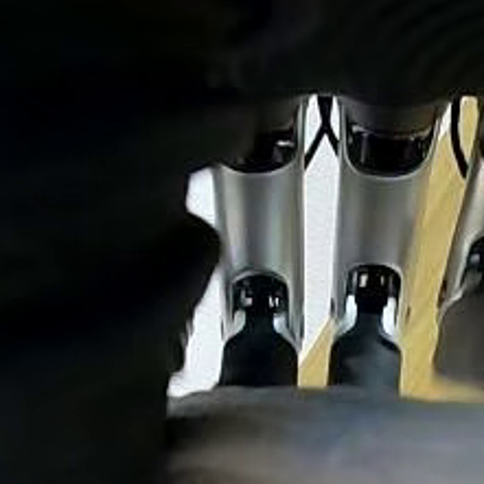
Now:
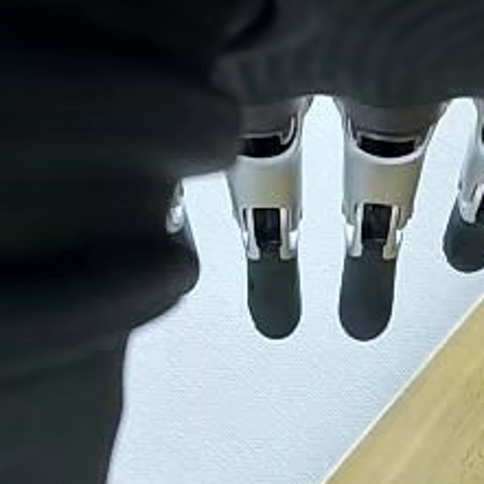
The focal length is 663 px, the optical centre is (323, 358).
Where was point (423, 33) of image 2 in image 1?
on the gripper
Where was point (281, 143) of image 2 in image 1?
on the gripper
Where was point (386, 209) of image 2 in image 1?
on the gripper
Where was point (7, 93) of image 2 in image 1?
on the gripper
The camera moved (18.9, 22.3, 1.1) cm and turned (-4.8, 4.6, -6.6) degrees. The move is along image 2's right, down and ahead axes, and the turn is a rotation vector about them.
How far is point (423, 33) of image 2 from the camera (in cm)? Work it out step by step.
In image 1: it moves with the camera, so can't triangulate
Estimated depth: about 5.8 cm
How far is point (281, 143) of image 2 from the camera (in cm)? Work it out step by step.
In image 1: it moves with the camera, so can't triangulate
Estimated depth: about 10.4 cm
